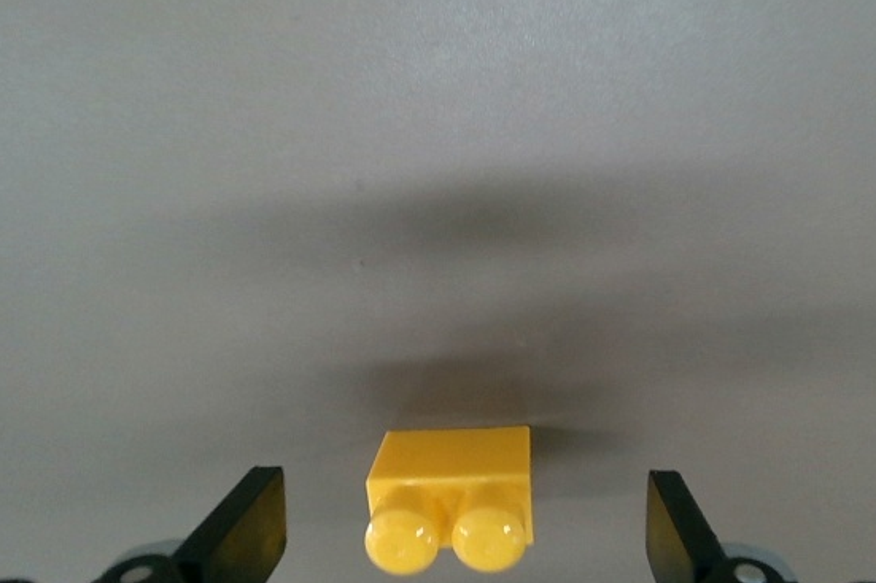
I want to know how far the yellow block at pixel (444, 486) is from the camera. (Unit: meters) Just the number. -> 0.233
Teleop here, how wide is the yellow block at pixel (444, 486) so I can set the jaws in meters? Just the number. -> 0.061
